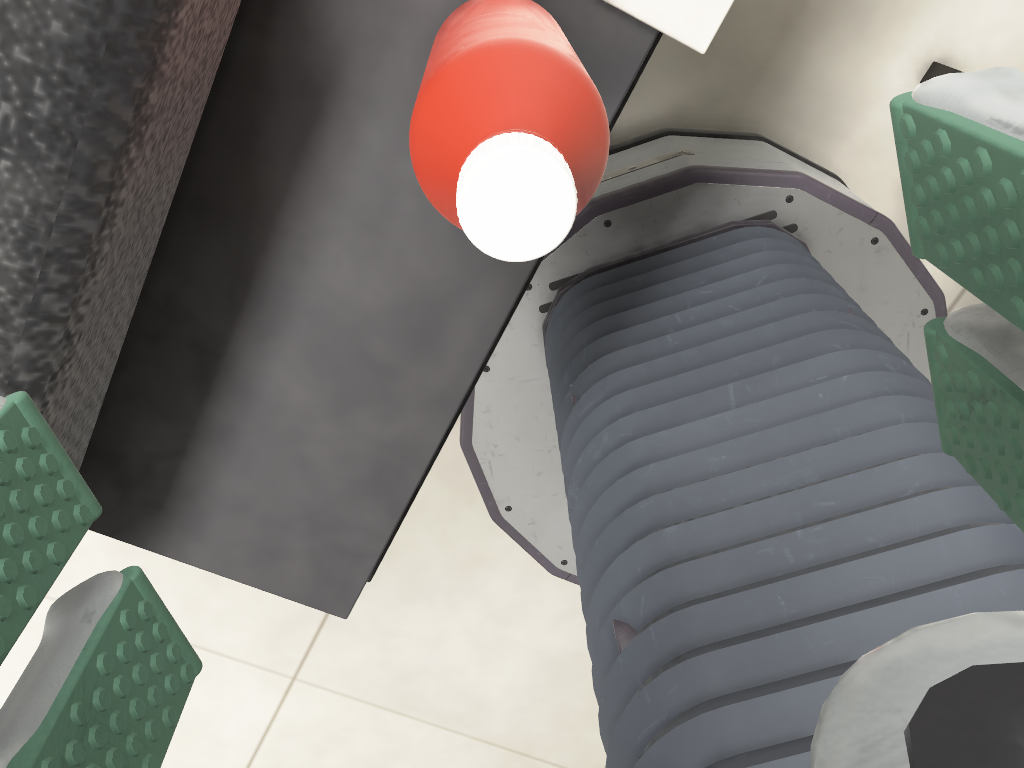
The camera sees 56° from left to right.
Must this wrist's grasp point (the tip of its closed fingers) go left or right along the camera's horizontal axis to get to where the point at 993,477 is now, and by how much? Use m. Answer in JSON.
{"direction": "right", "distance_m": 0.061}

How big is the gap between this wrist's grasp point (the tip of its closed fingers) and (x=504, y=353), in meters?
0.97

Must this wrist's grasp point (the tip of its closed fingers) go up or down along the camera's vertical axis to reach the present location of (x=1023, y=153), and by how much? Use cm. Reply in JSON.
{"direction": "up", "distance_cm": 2.5}

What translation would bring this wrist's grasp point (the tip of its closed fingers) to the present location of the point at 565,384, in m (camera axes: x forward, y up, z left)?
(0.781, 0.004, -0.053)

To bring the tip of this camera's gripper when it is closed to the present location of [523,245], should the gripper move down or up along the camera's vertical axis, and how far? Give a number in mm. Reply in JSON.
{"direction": "up", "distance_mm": 44}

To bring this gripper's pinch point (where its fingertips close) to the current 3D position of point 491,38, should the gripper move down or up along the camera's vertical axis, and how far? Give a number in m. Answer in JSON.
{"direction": "up", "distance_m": 0.120}

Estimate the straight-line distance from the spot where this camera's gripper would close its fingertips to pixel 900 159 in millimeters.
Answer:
59

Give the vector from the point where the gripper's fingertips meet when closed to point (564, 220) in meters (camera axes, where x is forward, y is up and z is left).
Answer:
(0.140, 0.051, -0.016)

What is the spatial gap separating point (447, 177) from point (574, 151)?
0.04m

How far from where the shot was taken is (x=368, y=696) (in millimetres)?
1678

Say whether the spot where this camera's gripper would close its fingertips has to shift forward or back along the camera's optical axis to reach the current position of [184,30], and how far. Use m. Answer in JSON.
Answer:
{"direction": "forward", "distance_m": 0.225}

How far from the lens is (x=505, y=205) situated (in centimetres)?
26.7

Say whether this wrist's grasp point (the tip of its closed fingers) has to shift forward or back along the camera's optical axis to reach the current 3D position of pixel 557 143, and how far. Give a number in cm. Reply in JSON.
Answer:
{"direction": "forward", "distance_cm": 16.5}

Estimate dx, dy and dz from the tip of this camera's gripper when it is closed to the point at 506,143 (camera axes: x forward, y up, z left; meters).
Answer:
(0.132, 0.070, 0.000)

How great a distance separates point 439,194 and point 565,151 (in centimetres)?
4.8

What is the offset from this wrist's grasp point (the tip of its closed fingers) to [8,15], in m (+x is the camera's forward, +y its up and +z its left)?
(0.186, 0.126, 0.164)

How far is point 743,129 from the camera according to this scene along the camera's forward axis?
124.6 centimetres

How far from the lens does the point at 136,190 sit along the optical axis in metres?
0.39

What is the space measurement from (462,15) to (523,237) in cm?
18.8

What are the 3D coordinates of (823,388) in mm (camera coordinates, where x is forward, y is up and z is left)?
(704, -3, -229)
